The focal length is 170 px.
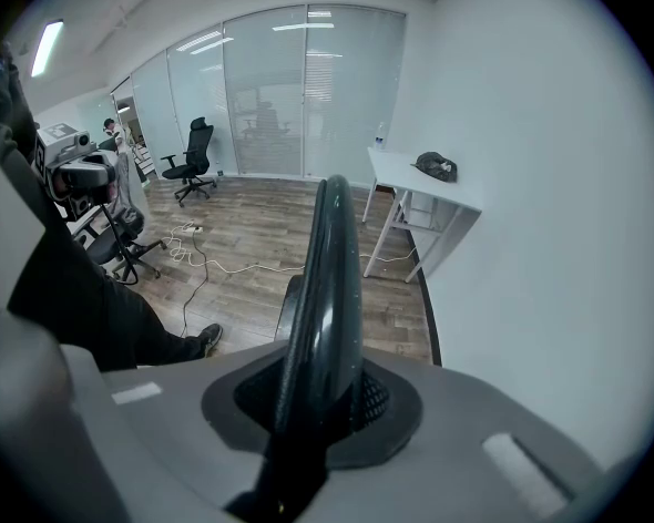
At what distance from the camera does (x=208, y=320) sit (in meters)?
0.983

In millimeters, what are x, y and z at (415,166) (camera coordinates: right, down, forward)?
(631, -666, 1020)

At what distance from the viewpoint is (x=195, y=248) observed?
1419 millimetres

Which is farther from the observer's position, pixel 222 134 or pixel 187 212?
pixel 222 134

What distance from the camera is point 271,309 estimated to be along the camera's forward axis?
1093 millimetres

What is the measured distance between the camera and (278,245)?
59.32 inches

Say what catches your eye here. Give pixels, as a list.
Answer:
- backrest [330,269]

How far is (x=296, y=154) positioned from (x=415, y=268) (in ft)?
7.407

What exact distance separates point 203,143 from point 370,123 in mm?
2493

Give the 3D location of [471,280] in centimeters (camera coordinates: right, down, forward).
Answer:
(80.8, 11.1, 77.6)

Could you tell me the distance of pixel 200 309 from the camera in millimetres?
1027

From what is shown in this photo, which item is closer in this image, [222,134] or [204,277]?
[204,277]

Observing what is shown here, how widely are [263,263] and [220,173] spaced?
2435 millimetres

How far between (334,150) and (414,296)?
84.29 inches

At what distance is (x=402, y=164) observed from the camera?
1010 mm

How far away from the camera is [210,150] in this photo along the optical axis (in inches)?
88.21

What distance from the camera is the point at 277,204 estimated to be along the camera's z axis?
198.1cm

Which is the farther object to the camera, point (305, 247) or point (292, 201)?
point (292, 201)
